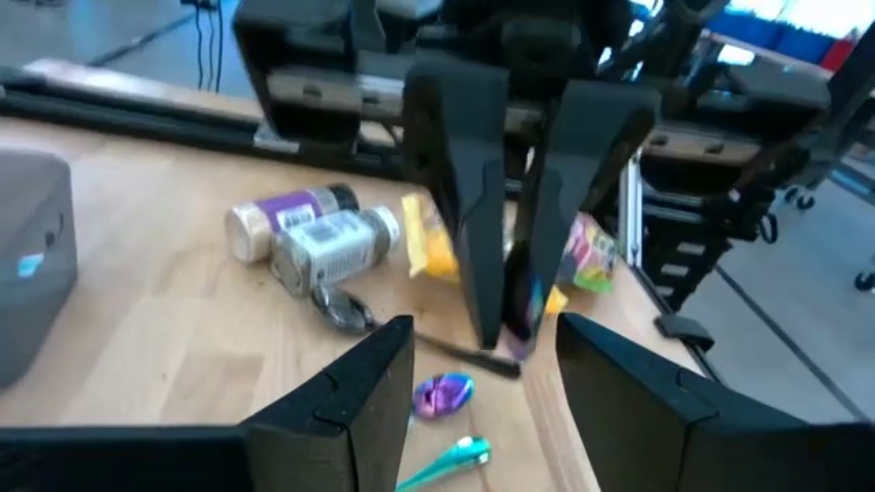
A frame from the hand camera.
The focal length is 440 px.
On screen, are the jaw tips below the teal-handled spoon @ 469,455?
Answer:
No.
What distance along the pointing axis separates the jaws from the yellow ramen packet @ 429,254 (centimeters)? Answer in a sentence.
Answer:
Measured along the approach axis, the fingertips are short of the yellow ramen packet @ 429,254 by 23.3 centimeters.
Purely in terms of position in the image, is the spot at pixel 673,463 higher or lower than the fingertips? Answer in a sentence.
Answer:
The spot at pixel 673,463 is lower in the image.
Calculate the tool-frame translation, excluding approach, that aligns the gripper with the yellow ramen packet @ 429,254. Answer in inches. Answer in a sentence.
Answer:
To center the yellow ramen packet @ 429,254 on the tool axis, the gripper moves 0.8 inches left and 2.7 inches down.
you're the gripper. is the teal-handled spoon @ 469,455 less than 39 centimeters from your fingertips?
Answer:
yes
